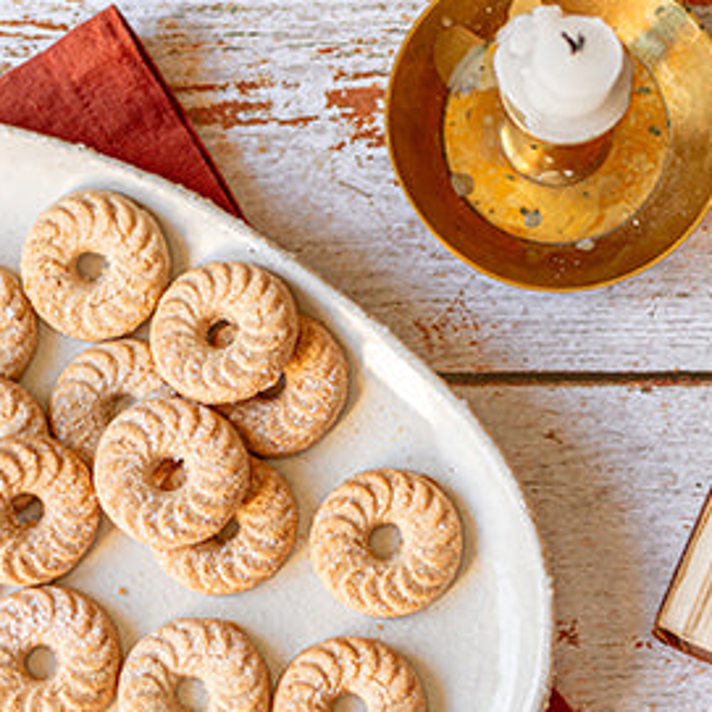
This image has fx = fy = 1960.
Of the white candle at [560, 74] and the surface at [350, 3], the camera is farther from the surface at [350, 3].
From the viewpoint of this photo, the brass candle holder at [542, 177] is 73.7 cm away.
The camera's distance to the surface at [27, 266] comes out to 72.5 cm.
